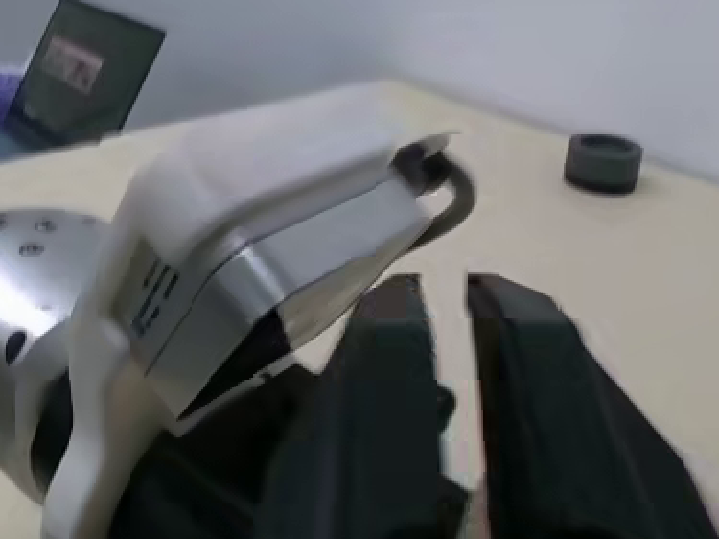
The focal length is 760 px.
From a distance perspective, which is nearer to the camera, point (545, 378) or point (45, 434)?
point (545, 378)

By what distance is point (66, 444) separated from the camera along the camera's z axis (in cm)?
18.1

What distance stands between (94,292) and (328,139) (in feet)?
0.170

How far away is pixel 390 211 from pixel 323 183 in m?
0.013

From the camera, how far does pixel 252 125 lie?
0.378 feet

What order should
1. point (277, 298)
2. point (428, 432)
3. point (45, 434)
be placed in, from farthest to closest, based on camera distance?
point (45, 434) > point (277, 298) > point (428, 432)

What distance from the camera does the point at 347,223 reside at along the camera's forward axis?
11.8 centimetres

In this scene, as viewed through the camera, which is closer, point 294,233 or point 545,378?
point 545,378

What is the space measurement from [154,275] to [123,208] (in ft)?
0.039

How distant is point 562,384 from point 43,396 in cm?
14.8

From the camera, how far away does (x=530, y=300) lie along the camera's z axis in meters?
0.086

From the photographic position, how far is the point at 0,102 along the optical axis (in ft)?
3.728

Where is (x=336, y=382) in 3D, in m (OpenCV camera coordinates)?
(-0.002, 0.010, 0.071)

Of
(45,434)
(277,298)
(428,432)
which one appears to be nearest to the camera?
(428,432)

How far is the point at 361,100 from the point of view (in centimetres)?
12.8

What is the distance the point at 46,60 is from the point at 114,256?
1122mm

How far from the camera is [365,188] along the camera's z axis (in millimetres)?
122

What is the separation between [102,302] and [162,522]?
5.4 centimetres

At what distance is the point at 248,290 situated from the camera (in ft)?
0.349

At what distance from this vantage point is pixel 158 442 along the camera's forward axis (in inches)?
6.47

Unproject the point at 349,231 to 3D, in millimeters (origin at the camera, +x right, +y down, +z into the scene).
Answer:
(-2, -6, 117)

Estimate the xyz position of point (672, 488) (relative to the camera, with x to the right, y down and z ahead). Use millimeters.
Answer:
(27, 19, 66)

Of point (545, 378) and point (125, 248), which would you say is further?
point (125, 248)
